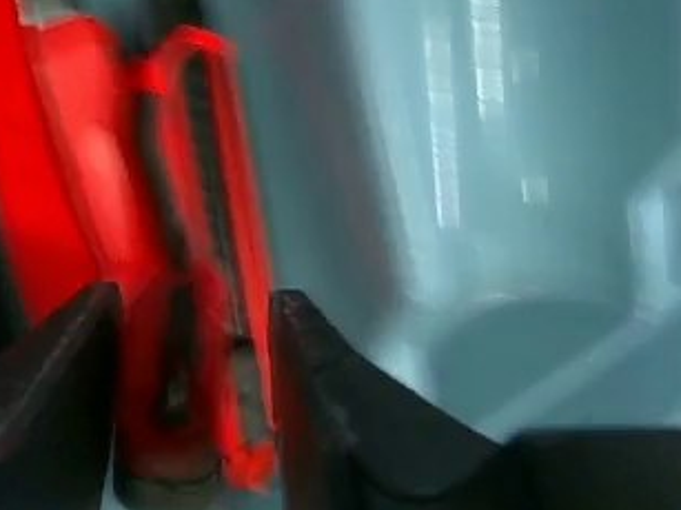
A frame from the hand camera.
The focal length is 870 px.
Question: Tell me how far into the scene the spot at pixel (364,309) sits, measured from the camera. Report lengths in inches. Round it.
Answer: ~10 inches

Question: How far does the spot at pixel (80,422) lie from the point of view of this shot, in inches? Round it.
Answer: ~4 inches

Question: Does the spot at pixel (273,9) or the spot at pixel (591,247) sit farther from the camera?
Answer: The spot at pixel (591,247)

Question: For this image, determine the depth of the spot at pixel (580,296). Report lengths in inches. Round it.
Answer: ~14 inches

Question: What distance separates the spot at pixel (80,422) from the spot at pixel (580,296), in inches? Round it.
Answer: ~11 inches

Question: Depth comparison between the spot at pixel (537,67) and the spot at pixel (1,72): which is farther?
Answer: The spot at pixel (537,67)

